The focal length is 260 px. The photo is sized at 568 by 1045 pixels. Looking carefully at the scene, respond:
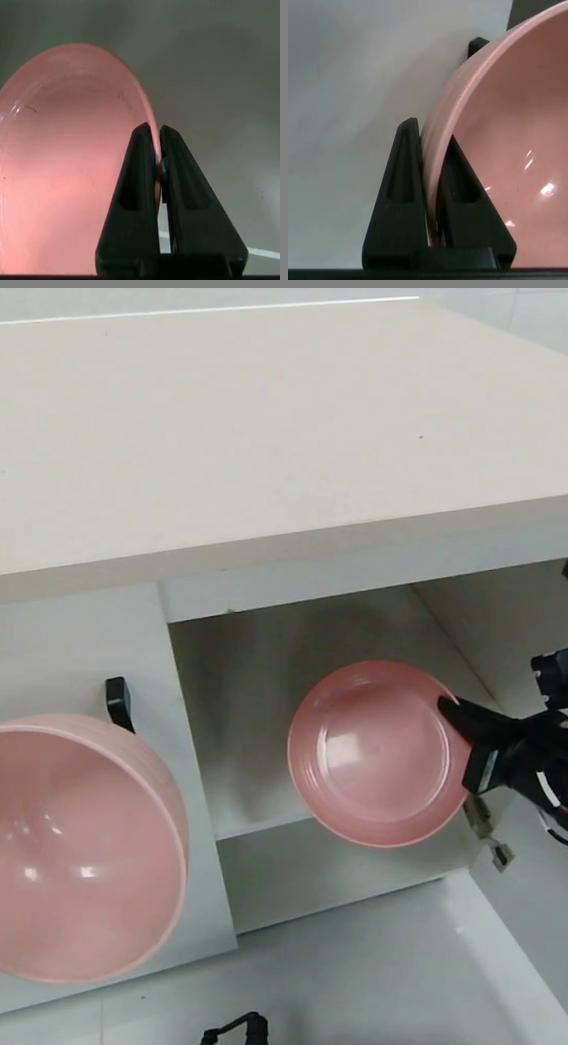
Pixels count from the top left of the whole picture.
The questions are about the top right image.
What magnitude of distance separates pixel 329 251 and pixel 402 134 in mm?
137

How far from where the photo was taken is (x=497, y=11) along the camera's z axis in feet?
0.60

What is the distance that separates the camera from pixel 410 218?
0.07 meters

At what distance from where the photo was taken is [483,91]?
138 millimetres

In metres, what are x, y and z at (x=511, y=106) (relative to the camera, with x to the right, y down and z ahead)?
(0.048, -0.020, 0.153)

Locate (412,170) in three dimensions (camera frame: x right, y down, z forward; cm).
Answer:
(-0.6, 1.0, 8.7)

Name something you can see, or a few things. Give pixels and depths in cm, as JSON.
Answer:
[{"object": "bowl", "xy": [546, 155], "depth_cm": 16.6}]

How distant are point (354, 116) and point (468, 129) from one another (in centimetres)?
6.4

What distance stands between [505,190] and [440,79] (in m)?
0.08

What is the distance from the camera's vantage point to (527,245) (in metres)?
0.15

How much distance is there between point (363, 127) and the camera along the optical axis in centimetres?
14.6

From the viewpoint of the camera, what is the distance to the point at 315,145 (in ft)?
0.42

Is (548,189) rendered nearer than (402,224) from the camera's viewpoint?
No

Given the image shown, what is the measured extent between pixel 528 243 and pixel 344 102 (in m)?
0.14

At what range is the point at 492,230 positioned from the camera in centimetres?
7.0

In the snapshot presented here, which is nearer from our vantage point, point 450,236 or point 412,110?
point 450,236

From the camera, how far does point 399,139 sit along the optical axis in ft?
0.34

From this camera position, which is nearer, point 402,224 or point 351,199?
point 402,224
